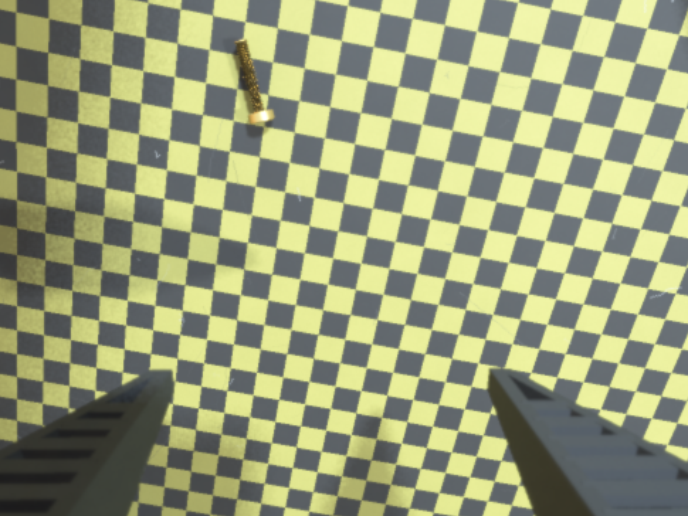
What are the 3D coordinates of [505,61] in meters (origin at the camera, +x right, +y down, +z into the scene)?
(0.047, -0.057, 0.161)

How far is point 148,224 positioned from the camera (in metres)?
0.178

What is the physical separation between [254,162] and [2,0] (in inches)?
3.31

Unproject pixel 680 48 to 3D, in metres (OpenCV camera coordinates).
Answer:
(0.096, -0.060, 0.159)

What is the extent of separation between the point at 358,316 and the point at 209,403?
0.064 metres

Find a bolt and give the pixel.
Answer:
[253,85]

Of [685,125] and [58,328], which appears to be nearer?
[685,125]

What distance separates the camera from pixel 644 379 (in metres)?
0.193

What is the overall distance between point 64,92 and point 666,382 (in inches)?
8.58

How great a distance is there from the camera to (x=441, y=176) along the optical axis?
6.76 inches

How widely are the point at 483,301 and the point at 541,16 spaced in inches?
3.45

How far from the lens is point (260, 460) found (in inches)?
8.12

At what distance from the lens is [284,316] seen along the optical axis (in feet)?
0.615

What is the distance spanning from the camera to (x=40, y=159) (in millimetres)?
172

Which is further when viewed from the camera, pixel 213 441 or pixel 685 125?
pixel 213 441

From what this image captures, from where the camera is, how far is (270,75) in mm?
163

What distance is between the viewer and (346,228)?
6.99 inches
